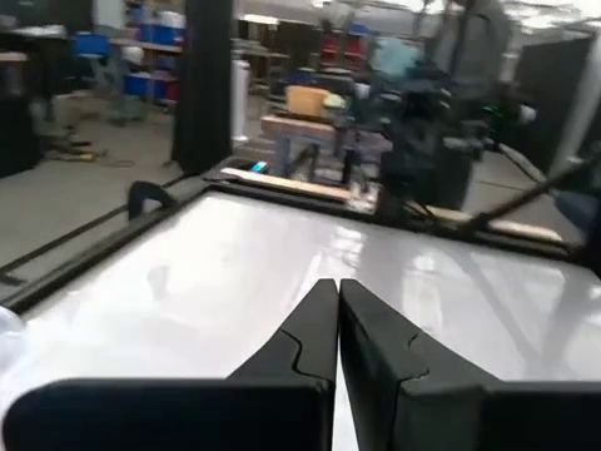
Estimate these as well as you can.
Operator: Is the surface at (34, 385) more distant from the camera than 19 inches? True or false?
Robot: False
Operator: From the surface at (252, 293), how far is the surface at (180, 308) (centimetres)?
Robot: About 8.9 centimetres
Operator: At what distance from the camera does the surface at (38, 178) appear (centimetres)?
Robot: About 312.9 centimetres
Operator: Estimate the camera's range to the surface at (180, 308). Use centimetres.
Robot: About 45.8 centimetres
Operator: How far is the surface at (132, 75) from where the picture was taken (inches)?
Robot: About 180.7 inches
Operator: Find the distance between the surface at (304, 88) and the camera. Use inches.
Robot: About 78.4 inches
